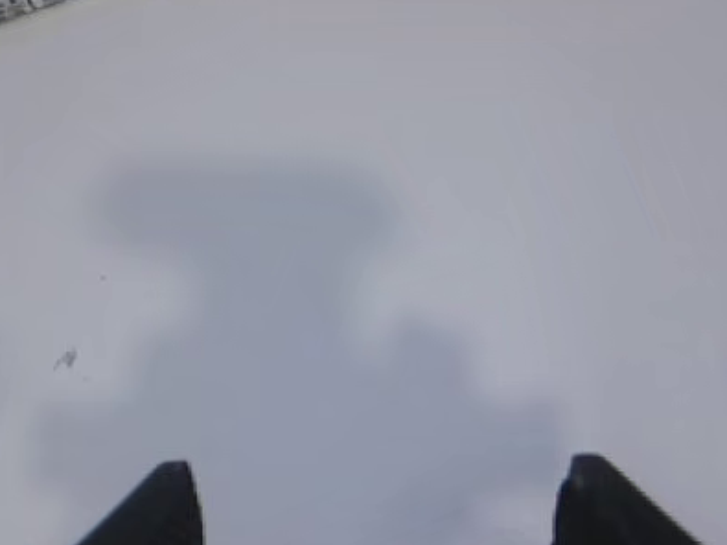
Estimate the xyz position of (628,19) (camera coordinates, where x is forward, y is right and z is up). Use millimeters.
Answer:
(325, 95, 90)

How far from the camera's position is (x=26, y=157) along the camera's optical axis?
1.056 ft

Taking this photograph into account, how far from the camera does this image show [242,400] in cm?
29.6

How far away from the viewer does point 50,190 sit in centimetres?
31.8

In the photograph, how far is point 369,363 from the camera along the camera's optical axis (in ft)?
0.974

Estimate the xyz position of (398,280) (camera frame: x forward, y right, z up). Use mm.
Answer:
(304, 12, -3)

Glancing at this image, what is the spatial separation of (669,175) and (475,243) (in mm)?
70

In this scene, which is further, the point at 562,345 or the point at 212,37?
the point at 212,37

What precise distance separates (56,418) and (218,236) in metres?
0.080

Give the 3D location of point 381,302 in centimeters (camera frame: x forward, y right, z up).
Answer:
(30.2, 0.6, -1.0)

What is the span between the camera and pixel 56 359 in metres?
0.303

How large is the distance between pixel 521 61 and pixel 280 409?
149 millimetres

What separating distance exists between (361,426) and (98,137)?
138 millimetres

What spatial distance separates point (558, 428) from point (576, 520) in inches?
7.44

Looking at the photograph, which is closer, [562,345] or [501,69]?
[562,345]

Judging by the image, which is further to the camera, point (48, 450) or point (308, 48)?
point (308, 48)

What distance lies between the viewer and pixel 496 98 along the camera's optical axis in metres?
0.319

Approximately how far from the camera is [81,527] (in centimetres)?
28.8

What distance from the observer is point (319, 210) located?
0.312 m

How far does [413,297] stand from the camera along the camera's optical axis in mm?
302

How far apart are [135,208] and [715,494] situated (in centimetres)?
21.3
